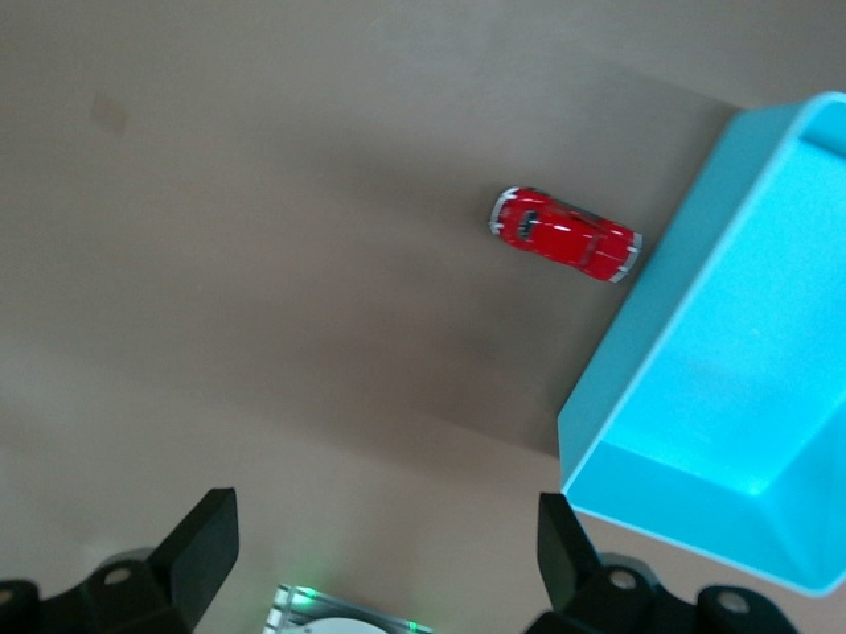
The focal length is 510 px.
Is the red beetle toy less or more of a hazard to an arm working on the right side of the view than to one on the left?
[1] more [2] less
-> [1] more
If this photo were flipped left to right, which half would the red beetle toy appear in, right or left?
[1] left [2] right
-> [1] left
